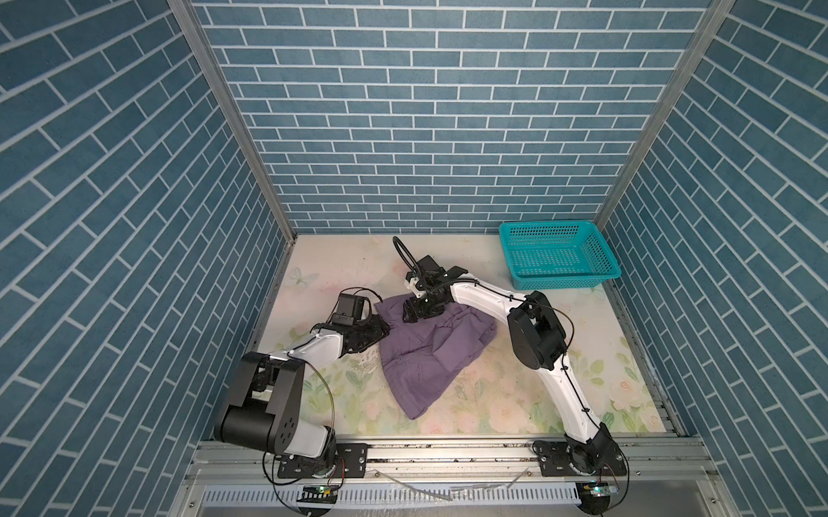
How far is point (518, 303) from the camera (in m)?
0.618
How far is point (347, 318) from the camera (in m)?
0.736
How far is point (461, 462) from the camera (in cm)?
76.5
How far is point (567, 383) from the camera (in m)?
0.626
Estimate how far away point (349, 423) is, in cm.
81.1
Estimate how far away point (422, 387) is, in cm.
85.3
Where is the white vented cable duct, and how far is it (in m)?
(256, 497), 0.711 m
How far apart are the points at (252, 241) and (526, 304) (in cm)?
86.0
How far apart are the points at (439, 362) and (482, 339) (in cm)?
15.5
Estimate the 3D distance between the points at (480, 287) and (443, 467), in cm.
43.9
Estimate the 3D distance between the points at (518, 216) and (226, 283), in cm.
98.4
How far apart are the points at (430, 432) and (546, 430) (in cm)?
29.2
